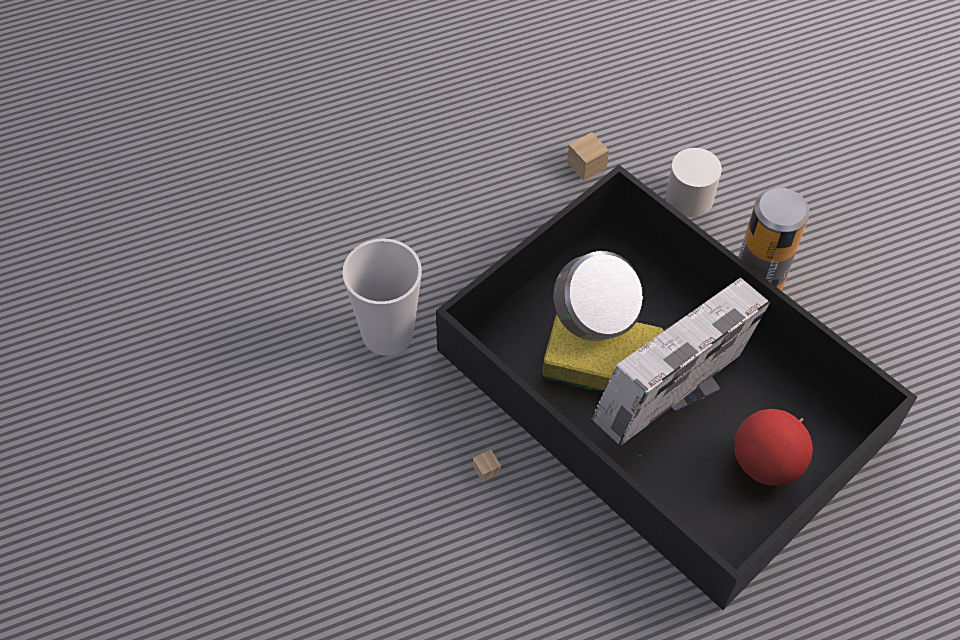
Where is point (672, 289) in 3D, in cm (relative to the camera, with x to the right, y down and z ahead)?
(20.0, -3.2, 140.7)

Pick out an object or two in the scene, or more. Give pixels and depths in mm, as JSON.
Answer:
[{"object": "cup", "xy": [384, 281], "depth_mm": 1348}, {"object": "cylinder", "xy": [693, 181], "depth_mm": 1418}]

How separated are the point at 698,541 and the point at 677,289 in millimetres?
319

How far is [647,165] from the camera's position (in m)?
1.497

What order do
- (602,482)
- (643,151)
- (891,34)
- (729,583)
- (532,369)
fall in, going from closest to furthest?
(729,583), (602,482), (532,369), (643,151), (891,34)

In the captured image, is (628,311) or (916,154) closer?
(628,311)

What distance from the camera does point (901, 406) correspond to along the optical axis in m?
1.255

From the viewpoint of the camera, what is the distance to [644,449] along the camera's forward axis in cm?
130.8

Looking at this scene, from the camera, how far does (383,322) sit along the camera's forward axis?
4.253 ft

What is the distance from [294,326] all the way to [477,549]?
0.306 m

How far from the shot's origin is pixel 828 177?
149.1 centimetres

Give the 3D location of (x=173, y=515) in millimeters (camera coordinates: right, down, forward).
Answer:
(-288, 184, 1269)

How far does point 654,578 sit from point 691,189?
41.9 centimetres

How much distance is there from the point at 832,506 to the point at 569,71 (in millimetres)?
593

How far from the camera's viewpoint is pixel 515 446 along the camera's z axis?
4.304 feet

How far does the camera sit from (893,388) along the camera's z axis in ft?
4.163

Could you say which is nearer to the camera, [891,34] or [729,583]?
[729,583]

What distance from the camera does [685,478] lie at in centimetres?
129.2
